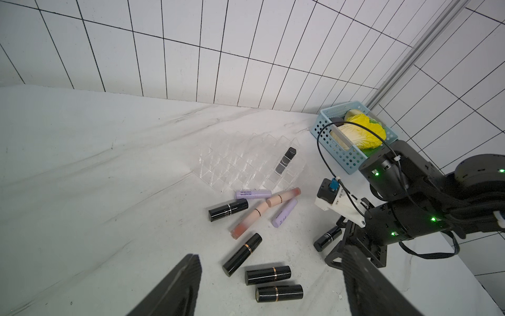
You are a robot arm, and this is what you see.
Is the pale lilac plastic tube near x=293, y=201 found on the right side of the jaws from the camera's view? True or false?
True

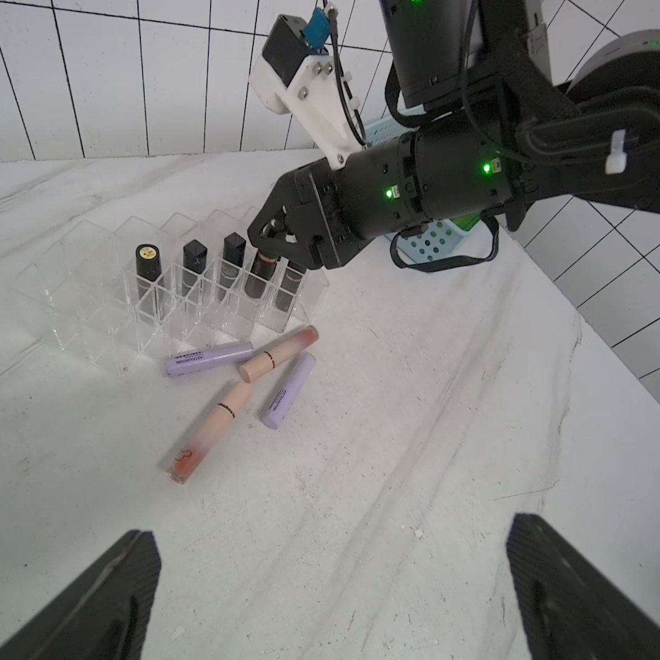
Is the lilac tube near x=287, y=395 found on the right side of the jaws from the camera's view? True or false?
False

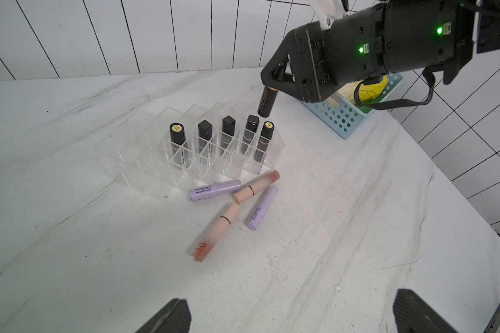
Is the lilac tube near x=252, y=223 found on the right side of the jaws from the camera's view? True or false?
False

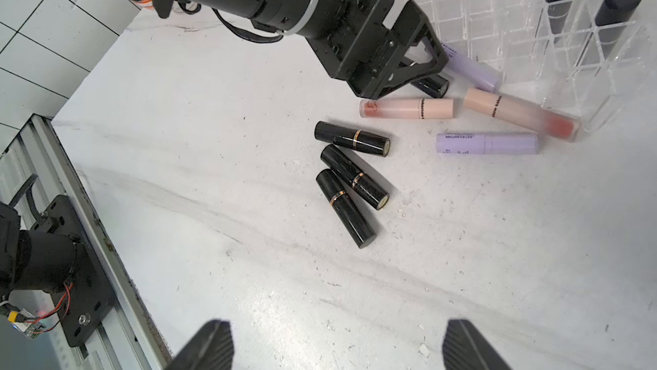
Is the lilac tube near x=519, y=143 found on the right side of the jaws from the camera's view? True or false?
True

